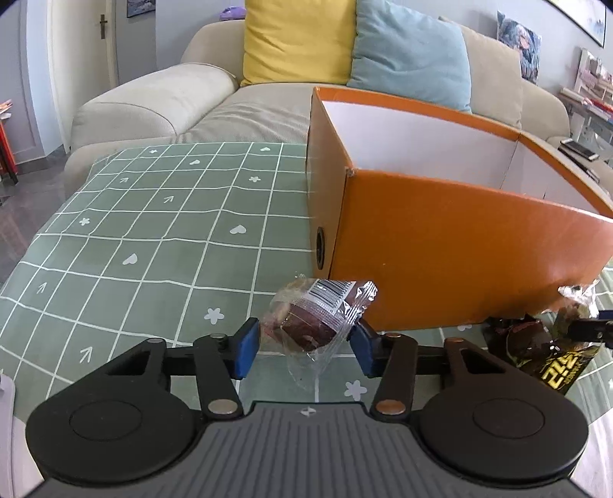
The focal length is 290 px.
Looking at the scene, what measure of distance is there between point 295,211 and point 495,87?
111.8cm

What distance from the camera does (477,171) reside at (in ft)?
1.09

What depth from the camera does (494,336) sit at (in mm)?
183

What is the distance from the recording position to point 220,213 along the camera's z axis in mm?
278

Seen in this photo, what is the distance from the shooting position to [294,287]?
14.3 cm

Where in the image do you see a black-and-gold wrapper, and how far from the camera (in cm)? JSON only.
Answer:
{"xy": [544, 356], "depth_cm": 14.1}

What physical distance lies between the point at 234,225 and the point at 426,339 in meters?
0.19

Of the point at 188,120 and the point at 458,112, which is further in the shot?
the point at 188,120

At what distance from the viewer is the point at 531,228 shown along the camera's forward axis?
13.0 cm

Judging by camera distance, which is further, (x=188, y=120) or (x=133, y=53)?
(x=133, y=53)

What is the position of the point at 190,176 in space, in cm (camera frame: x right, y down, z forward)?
(-14.9, -10.1, 33.4)

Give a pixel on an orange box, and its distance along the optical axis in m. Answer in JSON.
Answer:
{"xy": [452, 245], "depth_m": 0.137}

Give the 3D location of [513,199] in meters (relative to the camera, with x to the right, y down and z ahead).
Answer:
(0.105, -0.029, 0.117)

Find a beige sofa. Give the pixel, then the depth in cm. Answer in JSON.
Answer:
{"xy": [161, 100], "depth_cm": 50.7}

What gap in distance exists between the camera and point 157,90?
1.718ft

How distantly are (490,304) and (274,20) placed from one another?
103.1 centimetres

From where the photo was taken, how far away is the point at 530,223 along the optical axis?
128 millimetres

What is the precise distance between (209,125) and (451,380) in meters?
0.57

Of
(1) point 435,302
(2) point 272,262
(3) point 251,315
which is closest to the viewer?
(1) point 435,302

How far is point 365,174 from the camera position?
4.36 inches

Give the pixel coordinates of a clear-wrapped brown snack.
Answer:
(314, 318)
